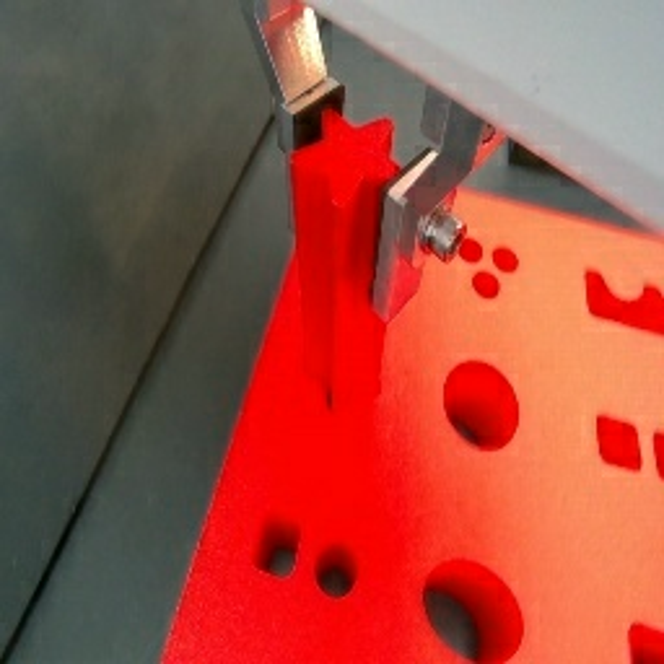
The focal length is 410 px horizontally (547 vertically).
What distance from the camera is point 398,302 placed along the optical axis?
0.427 ft

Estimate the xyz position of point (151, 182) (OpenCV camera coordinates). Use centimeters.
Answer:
(-11.5, -7.6, 27.0)

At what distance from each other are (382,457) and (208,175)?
21.5 centimetres

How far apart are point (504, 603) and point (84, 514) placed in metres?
0.209

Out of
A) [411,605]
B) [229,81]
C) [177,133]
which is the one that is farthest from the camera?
[229,81]

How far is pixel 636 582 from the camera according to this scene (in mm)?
158

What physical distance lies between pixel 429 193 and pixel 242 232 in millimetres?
220

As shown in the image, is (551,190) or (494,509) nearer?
(494,509)

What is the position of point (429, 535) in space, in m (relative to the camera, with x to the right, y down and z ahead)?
(0.042, 0.060, 0.162)

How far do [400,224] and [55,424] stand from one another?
0.657 feet

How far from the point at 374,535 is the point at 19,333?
0.191 metres

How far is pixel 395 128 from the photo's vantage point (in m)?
0.366

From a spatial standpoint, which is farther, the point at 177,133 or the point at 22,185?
the point at 177,133

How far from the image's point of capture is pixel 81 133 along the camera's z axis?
240 mm

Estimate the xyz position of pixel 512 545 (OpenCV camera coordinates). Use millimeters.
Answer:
(76, 64, 162)

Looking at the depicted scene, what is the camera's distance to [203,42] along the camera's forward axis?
0.314 metres

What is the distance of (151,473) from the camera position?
22.7 centimetres

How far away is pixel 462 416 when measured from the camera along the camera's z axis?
0.216 m

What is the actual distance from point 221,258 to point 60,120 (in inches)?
4.44

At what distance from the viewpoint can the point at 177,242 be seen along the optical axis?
0.278 metres

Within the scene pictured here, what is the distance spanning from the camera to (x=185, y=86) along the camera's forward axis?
29.7 centimetres

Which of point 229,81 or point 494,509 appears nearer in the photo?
point 494,509

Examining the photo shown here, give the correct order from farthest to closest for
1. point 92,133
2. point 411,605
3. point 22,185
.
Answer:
1. point 92,133
2. point 22,185
3. point 411,605
